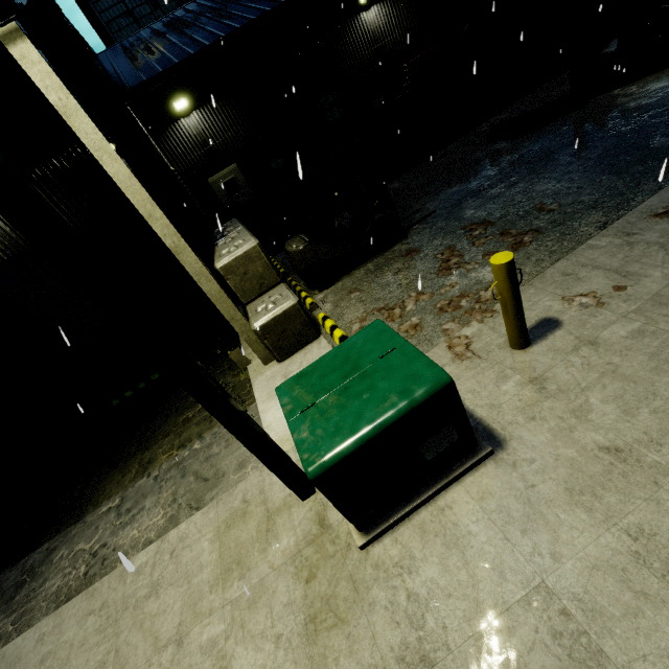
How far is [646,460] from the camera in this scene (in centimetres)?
256

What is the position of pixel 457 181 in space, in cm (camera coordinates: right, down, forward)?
(334, -417, 910)

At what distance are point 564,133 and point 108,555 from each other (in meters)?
12.8

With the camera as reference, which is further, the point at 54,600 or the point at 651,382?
the point at 54,600

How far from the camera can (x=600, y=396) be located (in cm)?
306

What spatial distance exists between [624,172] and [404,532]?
6966 millimetres

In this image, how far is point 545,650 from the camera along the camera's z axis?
208 centimetres

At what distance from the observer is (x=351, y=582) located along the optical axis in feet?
9.33

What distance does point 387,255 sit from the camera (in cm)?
763

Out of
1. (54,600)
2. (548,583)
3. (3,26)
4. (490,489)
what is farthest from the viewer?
(54,600)

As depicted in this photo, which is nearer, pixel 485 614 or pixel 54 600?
pixel 485 614

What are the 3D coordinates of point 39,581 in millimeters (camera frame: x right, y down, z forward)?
(-4831, 4045, 5473)

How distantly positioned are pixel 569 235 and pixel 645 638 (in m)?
5.01

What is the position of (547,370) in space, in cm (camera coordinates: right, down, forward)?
(222, 38, 350)

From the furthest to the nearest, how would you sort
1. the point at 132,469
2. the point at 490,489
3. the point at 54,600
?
the point at 132,469, the point at 54,600, the point at 490,489

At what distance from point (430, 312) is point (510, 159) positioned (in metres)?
6.00

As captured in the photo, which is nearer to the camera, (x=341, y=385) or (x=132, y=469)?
(x=341, y=385)

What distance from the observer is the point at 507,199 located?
704 centimetres

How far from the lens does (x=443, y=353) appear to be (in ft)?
14.3

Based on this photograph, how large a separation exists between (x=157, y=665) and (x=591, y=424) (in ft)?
14.6

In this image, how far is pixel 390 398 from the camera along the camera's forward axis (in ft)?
8.91

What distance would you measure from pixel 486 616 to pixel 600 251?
4476 millimetres

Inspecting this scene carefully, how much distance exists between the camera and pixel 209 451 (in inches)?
238
